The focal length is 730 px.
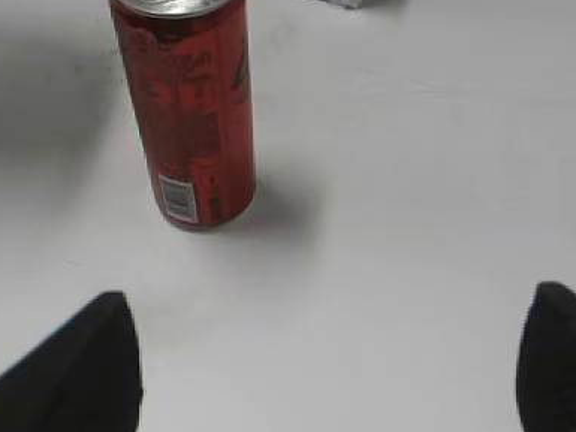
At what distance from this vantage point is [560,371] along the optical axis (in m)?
0.103

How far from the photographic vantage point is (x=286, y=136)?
43.0 cm

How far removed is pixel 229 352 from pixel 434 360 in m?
0.096

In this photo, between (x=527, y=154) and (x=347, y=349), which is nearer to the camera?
(x=347, y=349)

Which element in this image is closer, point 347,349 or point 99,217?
point 347,349

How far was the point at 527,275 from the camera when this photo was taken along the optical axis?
36.9cm

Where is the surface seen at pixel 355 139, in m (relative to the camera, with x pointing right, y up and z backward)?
(0.040, 0.045, -0.428)

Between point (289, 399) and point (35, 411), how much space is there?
0.256 m

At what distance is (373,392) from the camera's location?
0.334 metres

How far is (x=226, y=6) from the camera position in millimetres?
290

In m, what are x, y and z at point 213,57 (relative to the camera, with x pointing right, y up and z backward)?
(-0.030, 0.065, -0.301)

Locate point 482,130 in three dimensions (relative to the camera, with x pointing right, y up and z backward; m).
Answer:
(0.117, 0.051, -0.432)

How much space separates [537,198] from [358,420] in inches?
6.50

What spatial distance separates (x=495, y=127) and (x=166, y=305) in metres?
0.219

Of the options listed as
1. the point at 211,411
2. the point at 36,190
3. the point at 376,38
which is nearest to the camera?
the point at 211,411

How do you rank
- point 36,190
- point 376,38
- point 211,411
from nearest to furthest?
point 211,411, point 36,190, point 376,38

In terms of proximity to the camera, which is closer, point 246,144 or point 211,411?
point 211,411

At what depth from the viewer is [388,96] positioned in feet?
1.476

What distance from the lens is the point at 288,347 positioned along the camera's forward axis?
0.348m

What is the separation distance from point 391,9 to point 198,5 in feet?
0.813

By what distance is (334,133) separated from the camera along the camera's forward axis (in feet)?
1.415

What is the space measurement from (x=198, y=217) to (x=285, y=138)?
0.268ft

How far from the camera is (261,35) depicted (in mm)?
486
